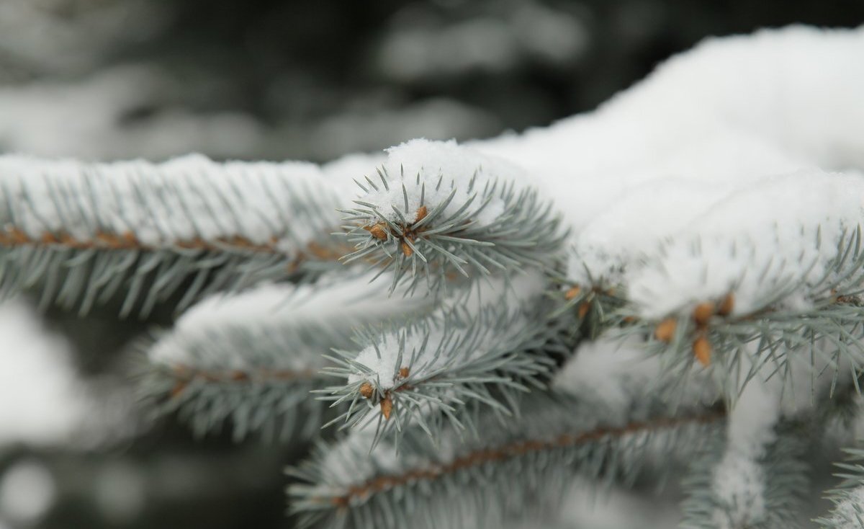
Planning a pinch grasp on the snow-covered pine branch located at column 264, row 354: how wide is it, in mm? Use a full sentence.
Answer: For the snow-covered pine branch located at column 264, row 354, the width is 47 mm.
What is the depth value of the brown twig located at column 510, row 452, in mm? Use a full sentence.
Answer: From where the picture was taken, the brown twig located at column 510, row 452 is about 229 mm away.
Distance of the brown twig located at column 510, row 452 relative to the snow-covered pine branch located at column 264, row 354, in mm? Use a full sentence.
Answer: The Euclidean distance from the snow-covered pine branch located at column 264, row 354 to the brown twig located at column 510, row 452 measures 78 mm.
